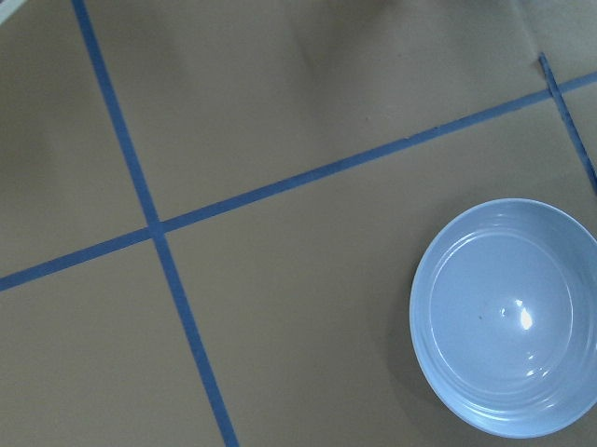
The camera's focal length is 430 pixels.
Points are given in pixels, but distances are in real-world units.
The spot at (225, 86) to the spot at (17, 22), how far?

17.5 cm

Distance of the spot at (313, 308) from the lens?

36.7 cm

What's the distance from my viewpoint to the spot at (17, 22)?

35.4 cm

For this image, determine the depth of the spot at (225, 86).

37.5 cm

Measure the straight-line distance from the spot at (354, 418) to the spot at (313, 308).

9.7 cm

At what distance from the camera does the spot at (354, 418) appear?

36.2 cm

